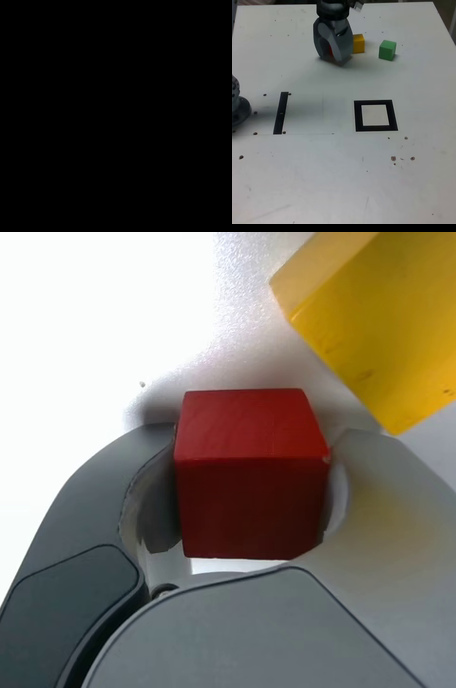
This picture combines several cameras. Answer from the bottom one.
(1) which of the glossy yellow cube at pixel [382, 317] and the matte red cube at pixel [248, 470] does the camera see from farther away
Solution: The matte red cube is further away.
(2) width of the matte red cube at pixel [248, 470]?
Solution: My estimate is 4.0 cm.
